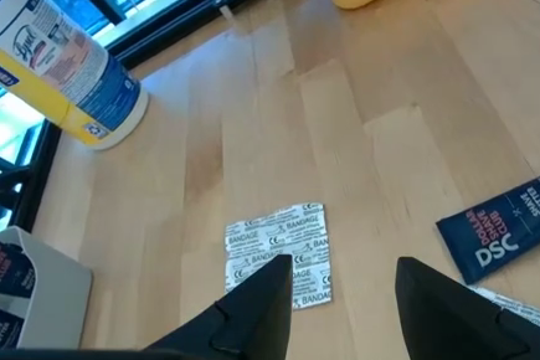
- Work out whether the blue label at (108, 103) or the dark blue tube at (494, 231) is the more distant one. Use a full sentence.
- Between the dark blue tube at (494, 231) and the blue label at (108, 103), the one that lies farther from the camera is the blue label.
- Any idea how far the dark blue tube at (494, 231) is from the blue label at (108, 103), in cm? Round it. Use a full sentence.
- Taking depth into account, the dark blue tube at (494, 231) and the blue label at (108, 103) are 44 centimeters apart.
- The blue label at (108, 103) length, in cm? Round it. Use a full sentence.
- Judging from the image, the blue label at (108, 103) is about 7 centimeters long.
